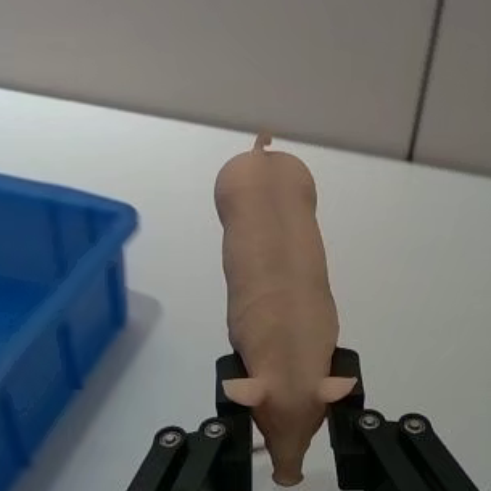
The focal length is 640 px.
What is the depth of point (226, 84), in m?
0.557
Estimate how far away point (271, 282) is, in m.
0.165
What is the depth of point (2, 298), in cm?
37.1
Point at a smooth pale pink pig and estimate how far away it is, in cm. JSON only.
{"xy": [276, 288], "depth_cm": 16.4}
